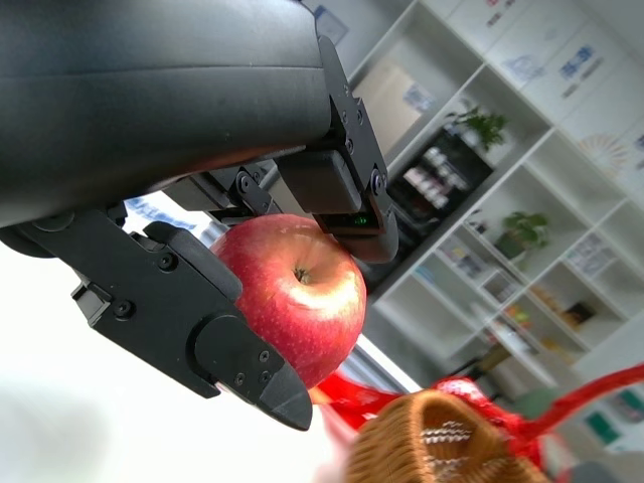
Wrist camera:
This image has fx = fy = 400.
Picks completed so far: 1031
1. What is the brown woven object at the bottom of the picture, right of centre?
A basket
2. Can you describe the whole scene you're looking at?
My black gripper is holding a red apple above a white surface, with a brown woven basket trimmed in red at the bottom of the view. Behind them, the blurry background shows white shelves holding plants and assorted items. The room looks tilted because of the camera's angle.
3. Work out which of the surface at column 442, row 308 and the apple @ column 300, row 296 is closer to the camera.
apple @ column 300, row 296
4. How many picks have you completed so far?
1031 picks
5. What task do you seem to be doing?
Picking up or placing an apple
